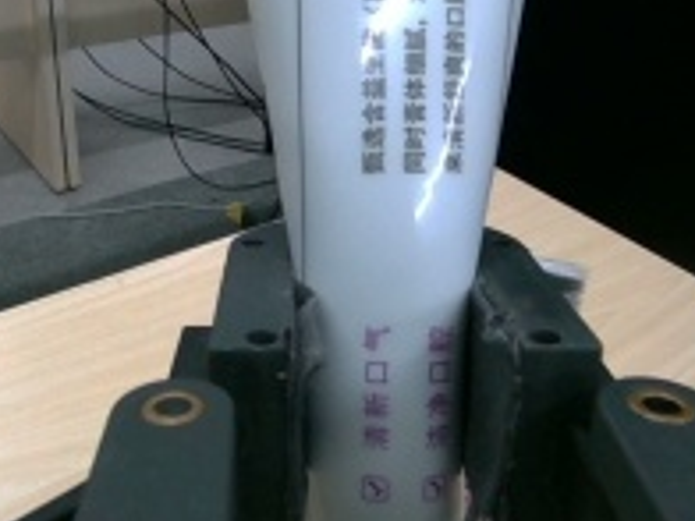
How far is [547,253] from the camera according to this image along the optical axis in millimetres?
492

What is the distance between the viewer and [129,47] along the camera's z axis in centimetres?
199.5

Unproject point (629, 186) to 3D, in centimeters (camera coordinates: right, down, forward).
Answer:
(38.6, -10.3, 107.2)

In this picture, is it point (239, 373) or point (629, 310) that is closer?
point (239, 373)

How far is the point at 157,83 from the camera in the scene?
203.8 cm

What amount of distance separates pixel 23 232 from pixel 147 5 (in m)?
0.530

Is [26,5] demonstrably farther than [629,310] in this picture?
Yes

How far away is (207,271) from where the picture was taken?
445mm

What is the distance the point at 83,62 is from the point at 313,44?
2112 mm

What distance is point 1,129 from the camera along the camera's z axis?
1.859 meters

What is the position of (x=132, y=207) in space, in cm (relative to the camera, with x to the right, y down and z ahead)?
(-46.9, -11.7, 165.5)

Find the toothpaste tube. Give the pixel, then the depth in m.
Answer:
[391,143], 0.078 m

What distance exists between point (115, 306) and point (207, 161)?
1.469 m

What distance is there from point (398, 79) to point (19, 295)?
144.4 centimetres

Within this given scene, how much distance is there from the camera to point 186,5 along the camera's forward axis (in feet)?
5.223

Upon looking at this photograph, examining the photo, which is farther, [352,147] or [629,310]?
[629,310]

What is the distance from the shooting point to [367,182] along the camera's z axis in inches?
3.09

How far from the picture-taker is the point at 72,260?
1.490 metres
